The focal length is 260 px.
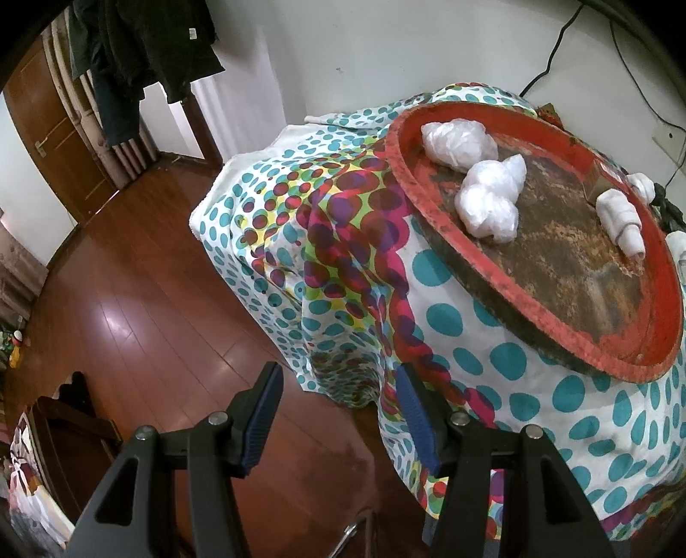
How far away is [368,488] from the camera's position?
1.756 ft

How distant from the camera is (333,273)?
0.236m

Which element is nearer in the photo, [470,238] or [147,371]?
[470,238]

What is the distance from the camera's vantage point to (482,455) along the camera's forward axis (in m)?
0.055

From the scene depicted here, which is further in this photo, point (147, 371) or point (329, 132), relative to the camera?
point (147, 371)

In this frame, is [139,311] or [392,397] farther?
[139,311]

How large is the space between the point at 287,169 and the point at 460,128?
0.295 metres

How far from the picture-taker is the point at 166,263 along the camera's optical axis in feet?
3.294

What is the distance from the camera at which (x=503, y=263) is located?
14.2 cm

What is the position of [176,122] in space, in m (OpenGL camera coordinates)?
(-1.019, 1.088, -1.147)

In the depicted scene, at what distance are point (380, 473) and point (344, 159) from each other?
27.40 inches

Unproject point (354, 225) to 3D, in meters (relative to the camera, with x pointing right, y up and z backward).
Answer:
(0.011, 0.049, -0.176)

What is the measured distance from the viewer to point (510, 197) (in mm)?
138

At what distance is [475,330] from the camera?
0.431 feet

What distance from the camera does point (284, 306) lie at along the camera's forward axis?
0.411 meters

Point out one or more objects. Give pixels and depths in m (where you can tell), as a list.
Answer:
- rolled white sock (622, 223)
- spotted cloth (343, 241): 0.195 m
- wooden door (56, 129)
- round red tray (412, 180): 0.129 m

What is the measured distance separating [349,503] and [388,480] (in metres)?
0.117

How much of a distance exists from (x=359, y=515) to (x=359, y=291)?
2.019 feet
